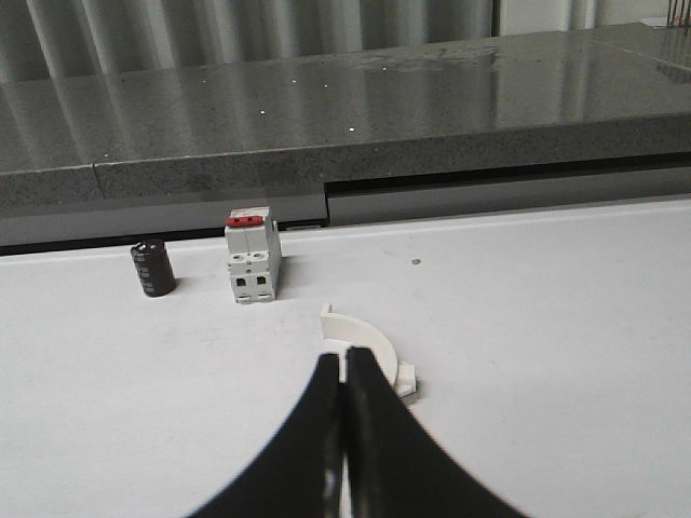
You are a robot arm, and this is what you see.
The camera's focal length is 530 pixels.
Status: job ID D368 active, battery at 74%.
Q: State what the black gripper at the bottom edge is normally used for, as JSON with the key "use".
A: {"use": "grasping and holding objects"}
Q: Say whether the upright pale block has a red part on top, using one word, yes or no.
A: Yes
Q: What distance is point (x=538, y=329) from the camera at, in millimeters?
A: Roughly 399 mm
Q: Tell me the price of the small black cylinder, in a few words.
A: Can't tell from the photo.
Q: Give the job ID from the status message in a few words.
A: D368
